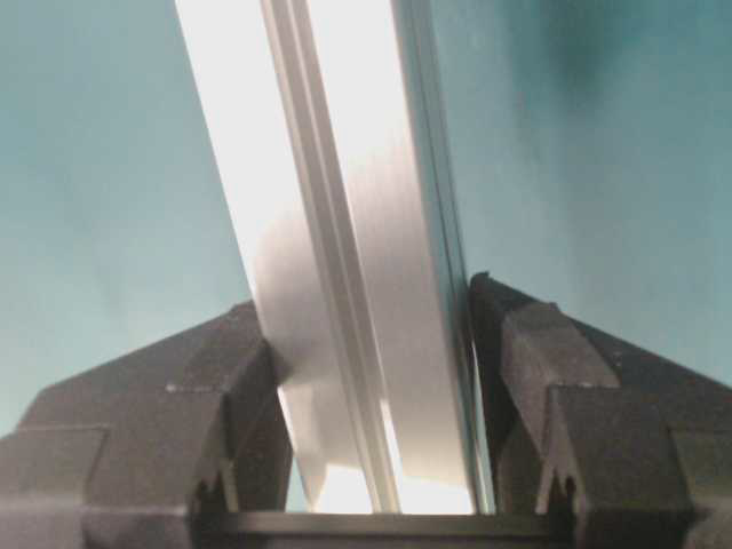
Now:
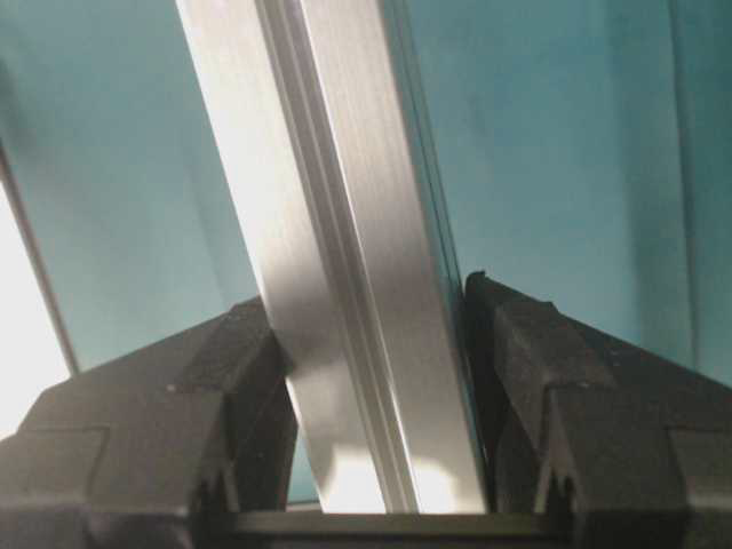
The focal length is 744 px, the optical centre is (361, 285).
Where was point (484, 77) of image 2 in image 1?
[534, 61]
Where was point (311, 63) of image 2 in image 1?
moved
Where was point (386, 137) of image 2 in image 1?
moved
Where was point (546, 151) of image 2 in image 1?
[641, 179]
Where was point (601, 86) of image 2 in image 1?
out of view
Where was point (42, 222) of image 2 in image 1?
out of view
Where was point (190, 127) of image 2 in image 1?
[69, 163]
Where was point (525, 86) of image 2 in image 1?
[606, 73]
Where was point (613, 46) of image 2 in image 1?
out of view
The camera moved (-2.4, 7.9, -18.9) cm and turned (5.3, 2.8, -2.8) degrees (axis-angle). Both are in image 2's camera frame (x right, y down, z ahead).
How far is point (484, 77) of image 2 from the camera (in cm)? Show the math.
Same point in image 1: (534, 61)
Lens distortion: small
Without the rotation = (534, 61) rotated by (-5.3, -2.8, 2.8) degrees = (501, 144)
Disparity in y = 144 - 77 = 67 px
Pixels from centre = 144 - 285 = -141 px
Depth = (focal length · move down - pixels from centre · move ahead) / disparity = (744 · 7.9 - (-141) · (-18.9)) / 67 = (5877.6 - 2664.9) / 67 = 3212.7 / 67 = 48.0 cm
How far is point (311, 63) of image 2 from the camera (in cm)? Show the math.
Same point in image 1: it moved, so can't triangulate
Depth by eye ≈ 11.2 cm
